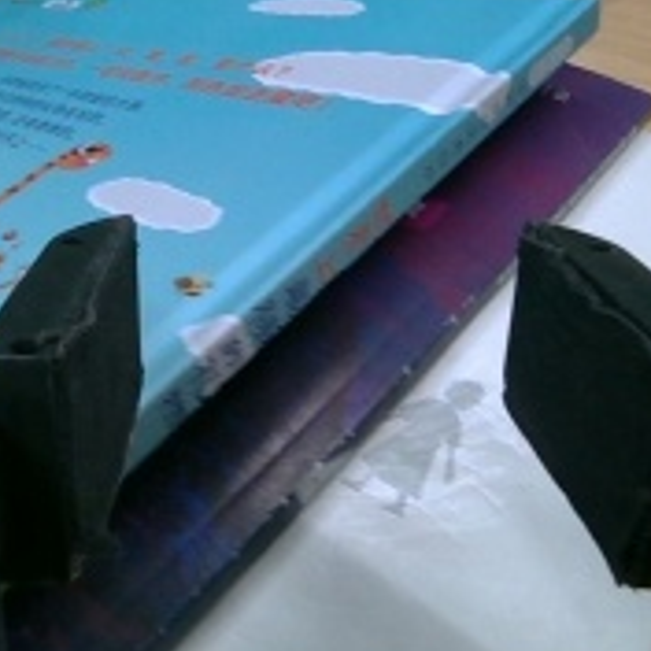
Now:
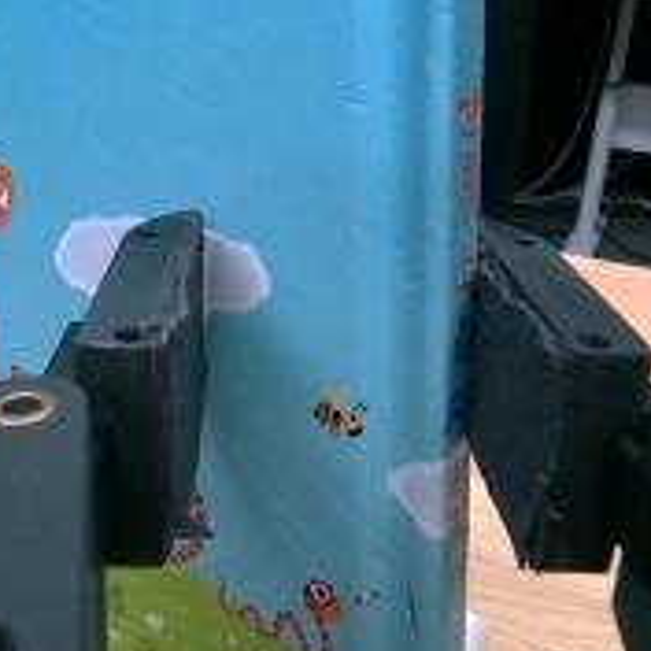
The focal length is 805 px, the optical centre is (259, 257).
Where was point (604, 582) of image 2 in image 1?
out of view
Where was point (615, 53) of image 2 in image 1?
out of view
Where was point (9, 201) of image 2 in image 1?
moved
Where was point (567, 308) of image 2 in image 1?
on the gripper
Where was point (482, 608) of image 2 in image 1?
out of view
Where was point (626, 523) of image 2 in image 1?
on the gripper
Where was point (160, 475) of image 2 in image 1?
on the gripper
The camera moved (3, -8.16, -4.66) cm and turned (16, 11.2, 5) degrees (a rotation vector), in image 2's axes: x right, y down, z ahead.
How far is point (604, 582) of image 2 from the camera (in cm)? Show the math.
Match in image 1: out of view, so can't triangulate
Depth ≈ 30.6 cm
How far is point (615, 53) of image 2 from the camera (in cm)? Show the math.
Match in image 1: out of view, so can't triangulate
Depth ≈ 166.5 cm
